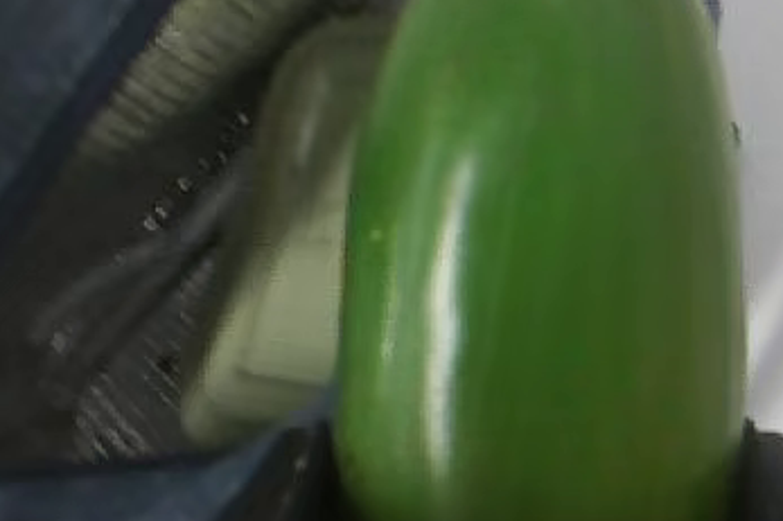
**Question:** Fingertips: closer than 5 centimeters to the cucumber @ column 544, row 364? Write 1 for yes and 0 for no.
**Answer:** 1

